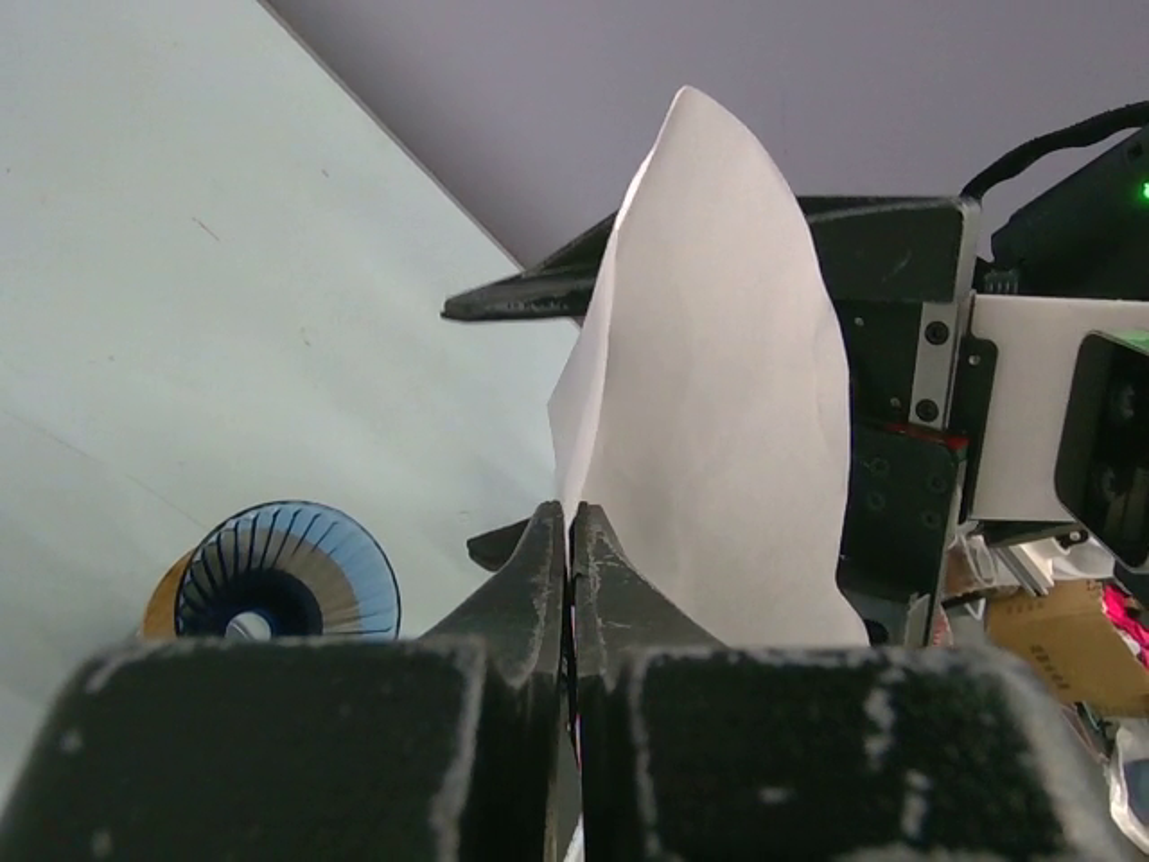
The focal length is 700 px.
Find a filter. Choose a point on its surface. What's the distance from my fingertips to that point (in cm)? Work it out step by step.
Where the fingertips would meet: pixel (571, 519), depth ≈ 14.9 cm
Filter: pixel (289, 570), depth ≈ 35.2 cm
Ahead = object depth - fingertip depth = 35.2 - 14.9 = 20.3 cm
Right of the fingertips ≈ -14.5 cm
Down from the fingertips ≈ 5.0 cm
Straight-line distance = sqrt(ahead^2 + right^2 + down^2) = sqrt(20.3^2 + (-14.5)^2 + 5.0^2) = 25.4 cm
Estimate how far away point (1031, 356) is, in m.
0.18
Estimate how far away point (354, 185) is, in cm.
67.3
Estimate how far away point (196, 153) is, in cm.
57.7
